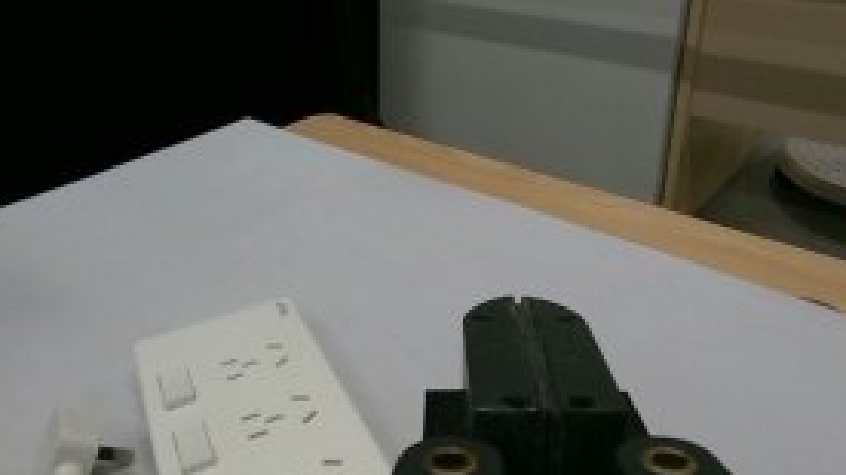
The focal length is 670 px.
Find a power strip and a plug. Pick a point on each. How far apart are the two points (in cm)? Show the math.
Power strip: at (271, 467), depth ≈ 27.2 cm
Plug: at (78, 464), depth ≈ 27.3 cm
Offset across the image ≈ 8.0 cm
Depth offset = 27.3 − 27.2 = 0.1 cm
Straight-line distance = √(offset across the image² + depth offset²) = √(8.0² + 0.1²) = 8.0 cm
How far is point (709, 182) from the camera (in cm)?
177.1
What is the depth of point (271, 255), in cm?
46.1
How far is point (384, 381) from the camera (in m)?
0.350
